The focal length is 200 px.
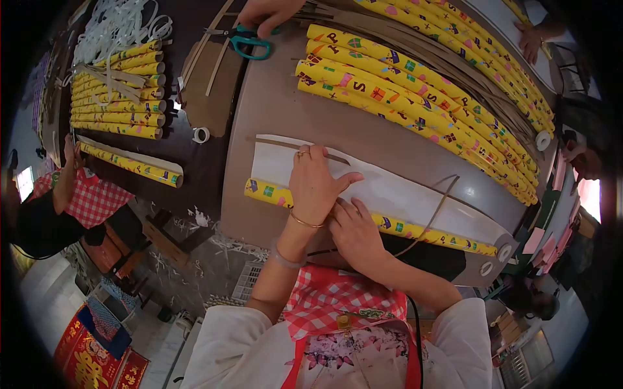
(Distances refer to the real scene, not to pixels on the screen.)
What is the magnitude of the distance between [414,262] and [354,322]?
24.8 centimetres

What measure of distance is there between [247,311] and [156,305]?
3.175 m

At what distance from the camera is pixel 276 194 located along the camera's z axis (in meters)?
0.355

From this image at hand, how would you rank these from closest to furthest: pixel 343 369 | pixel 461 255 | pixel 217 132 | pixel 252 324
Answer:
pixel 343 369 → pixel 252 324 → pixel 217 132 → pixel 461 255

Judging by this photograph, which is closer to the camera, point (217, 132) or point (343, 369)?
point (343, 369)

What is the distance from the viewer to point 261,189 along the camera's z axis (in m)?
0.352

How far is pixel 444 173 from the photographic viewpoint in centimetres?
33.6

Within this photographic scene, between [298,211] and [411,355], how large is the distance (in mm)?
268

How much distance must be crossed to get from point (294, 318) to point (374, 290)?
0.211m

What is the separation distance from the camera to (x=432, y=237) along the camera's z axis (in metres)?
0.371

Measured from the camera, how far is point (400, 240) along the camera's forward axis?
1.240 ft

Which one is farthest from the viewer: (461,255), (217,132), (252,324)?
(461,255)

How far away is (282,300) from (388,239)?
0.760 ft

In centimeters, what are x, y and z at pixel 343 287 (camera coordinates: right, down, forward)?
(6.9, 19.6, 38.9)

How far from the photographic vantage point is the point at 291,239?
28.9 centimetres

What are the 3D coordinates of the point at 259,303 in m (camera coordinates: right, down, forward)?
(-0.090, 0.188, 0.302)

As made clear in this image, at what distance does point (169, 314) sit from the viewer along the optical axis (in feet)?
6.995

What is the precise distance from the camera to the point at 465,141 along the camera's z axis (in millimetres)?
265

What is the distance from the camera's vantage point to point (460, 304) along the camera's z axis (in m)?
0.226

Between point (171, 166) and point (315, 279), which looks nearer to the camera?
point (171, 166)

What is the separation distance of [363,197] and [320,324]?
0.789 feet

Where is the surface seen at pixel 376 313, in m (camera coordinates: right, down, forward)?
(0.125, 0.227, 0.319)

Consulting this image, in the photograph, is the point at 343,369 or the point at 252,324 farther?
the point at 252,324
